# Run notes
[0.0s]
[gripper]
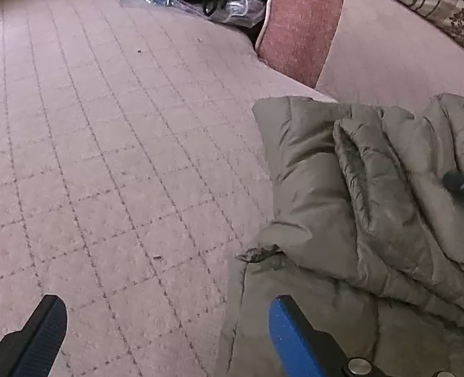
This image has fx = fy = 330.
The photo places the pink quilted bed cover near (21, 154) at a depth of 0.208 metres.
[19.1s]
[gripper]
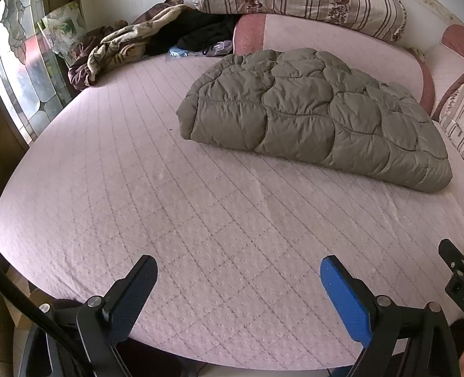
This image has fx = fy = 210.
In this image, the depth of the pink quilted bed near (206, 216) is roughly 0.258 metres.
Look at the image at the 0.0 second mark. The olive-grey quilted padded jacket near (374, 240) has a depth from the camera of 0.200 metres.
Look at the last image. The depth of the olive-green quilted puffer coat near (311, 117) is 0.257 metres.
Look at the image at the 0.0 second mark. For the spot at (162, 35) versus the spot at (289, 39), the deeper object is the spot at (289, 39).
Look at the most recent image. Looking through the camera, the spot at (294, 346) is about 0.162 metres away.
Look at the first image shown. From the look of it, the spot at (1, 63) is 0.270 metres from the camera.
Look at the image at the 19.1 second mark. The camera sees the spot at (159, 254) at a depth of 0.224 metres.
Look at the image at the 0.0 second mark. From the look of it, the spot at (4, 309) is 0.136 metres from the camera.
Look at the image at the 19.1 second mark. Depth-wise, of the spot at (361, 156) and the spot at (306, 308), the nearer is the spot at (306, 308).
